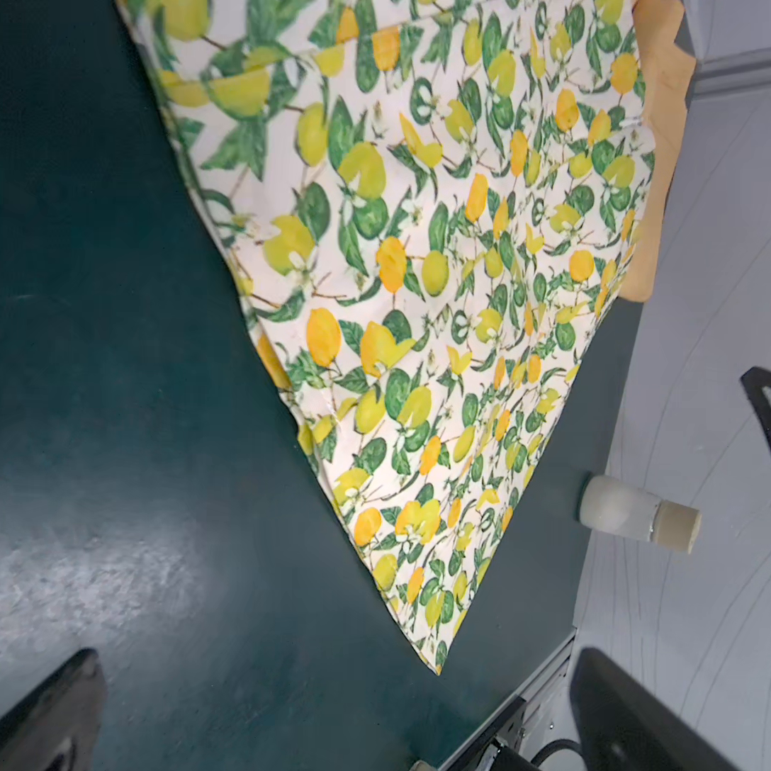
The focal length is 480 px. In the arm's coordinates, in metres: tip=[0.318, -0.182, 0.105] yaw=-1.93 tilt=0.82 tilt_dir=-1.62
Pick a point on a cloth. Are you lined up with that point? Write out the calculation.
Cloth: at (416, 152)
Where the gripper would land if lowered straight down: (122, 526)
Error right in the picture ~ 0.139 m
Error up in the picture ~ 0.127 m
Picture right, in the arm's axes = (cos(yaw), sin(yaw)) = (cos(-1.93), sin(-1.93)) = (-0.352, -0.936)
Picture up, in the arm's axes = (-sin(yaw), cos(yaw)) = (0.936, -0.352)
Move = error right * picture right + error up * picture up = 0.139 * (-0.352, -0.936) + 0.127 * (0.936, -0.352) = (0.070, -0.175) m
Goal = tip + move = (0.318, -0.182) + (0.070, -0.175) = (0.388, -0.357) m
Length of the move = sqrt(0.070**2 + (-0.175)**2) = 0.188 m
Lined up (within 0.02 m)? 0.188 >= 0.02, so no
